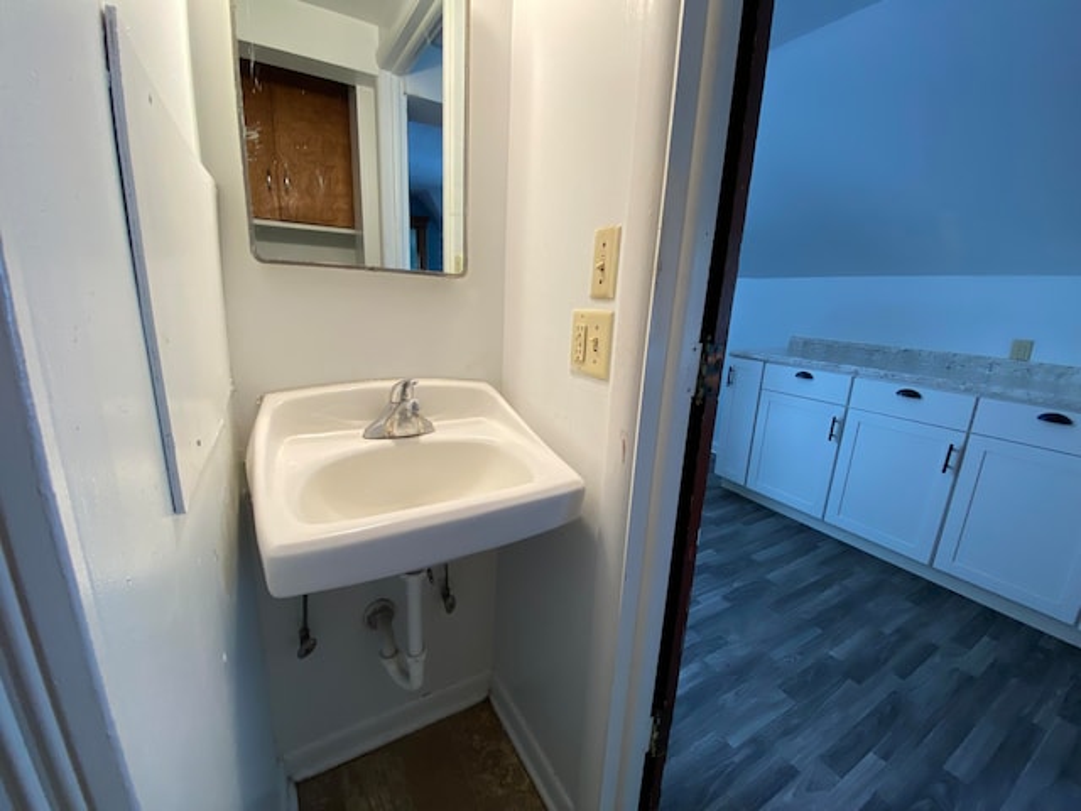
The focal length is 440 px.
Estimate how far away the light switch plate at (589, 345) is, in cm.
77.9
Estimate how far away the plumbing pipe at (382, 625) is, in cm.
105.1
